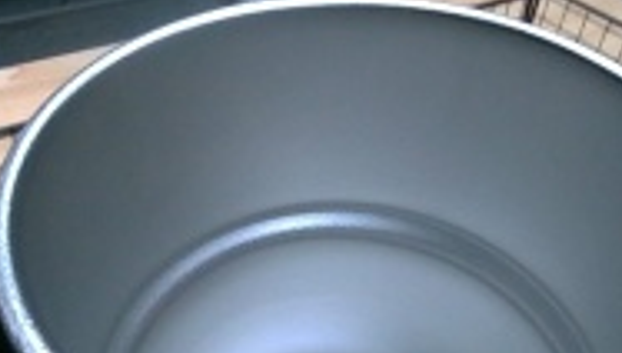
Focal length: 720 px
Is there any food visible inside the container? No, there is no food visible inside the container.
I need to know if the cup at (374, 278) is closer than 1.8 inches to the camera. No
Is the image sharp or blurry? The image is rather blurry and lacks fine detail.
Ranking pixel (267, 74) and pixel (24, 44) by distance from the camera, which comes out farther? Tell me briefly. Of pixel (267, 74) and pixel (24, 44), the one sitting further away is pixel (24, 44).
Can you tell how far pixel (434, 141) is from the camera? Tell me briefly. The camera sees pixel (434, 141) at a depth of 3.9 inches.
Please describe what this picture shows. The picture shows a close view into an empty, round, dark grey container with a shiny rim, with a wooden surface and part of a dark wire grid visible behind it.
